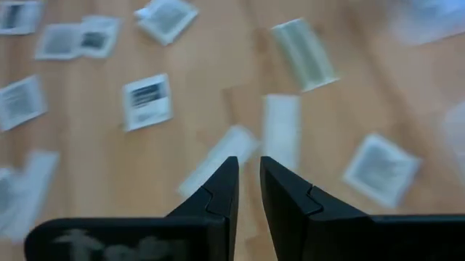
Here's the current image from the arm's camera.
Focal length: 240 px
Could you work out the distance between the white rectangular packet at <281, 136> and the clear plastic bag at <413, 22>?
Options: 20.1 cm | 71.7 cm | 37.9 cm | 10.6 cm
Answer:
20.1 cm
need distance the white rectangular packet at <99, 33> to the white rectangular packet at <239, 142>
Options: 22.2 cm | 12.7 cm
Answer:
22.2 cm
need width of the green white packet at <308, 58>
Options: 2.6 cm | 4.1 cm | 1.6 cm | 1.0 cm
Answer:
4.1 cm
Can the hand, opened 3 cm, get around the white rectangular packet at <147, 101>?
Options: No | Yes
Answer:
No
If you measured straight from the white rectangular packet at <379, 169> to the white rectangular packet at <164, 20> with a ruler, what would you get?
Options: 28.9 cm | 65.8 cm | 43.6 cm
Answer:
28.9 cm
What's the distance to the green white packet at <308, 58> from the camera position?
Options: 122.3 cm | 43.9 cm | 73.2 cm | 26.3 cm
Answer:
26.3 cm
